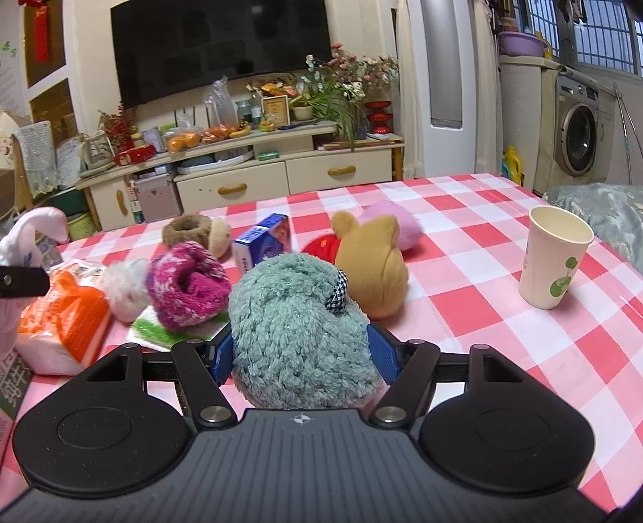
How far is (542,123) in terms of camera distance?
1.120m

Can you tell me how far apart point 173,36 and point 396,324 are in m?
1.616

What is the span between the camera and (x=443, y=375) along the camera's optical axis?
0.258ft

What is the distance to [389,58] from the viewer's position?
1.164m

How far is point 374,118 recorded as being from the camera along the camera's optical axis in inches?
55.55

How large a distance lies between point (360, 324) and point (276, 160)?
1244 mm

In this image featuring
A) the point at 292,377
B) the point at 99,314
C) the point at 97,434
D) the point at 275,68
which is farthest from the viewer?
the point at 275,68

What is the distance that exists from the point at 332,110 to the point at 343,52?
363 mm

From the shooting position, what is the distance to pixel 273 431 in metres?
0.052

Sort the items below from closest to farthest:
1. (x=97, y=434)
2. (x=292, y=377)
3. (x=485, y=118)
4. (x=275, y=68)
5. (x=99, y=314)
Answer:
(x=97, y=434) → (x=292, y=377) → (x=99, y=314) → (x=485, y=118) → (x=275, y=68)

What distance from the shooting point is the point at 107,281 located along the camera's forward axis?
0.793 ft

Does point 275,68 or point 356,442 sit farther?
point 275,68

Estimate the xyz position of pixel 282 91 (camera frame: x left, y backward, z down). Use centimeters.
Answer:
(12.0, -132.4, -81.4)

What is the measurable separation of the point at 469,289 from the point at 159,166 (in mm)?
1347

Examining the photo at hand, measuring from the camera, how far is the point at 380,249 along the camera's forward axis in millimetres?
204

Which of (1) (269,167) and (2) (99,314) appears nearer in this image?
(2) (99,314)

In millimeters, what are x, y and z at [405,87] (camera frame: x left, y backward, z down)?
(-460, -1174, -777)

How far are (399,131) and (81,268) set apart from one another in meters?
1.540

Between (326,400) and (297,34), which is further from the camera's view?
(297,34)

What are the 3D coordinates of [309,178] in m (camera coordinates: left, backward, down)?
(-0.014, -1.327, -0.348)

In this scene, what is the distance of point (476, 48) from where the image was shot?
91.8cm

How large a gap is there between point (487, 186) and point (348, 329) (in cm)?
48.2

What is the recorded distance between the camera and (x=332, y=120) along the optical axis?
1.302m
